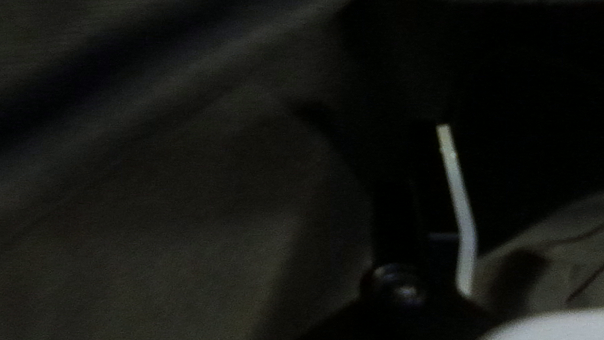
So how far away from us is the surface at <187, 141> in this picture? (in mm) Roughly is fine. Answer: 133mm
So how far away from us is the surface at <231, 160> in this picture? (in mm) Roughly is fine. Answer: 140mm
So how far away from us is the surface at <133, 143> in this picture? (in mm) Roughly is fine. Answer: 127mm
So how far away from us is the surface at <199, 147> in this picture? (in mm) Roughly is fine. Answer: 135mm
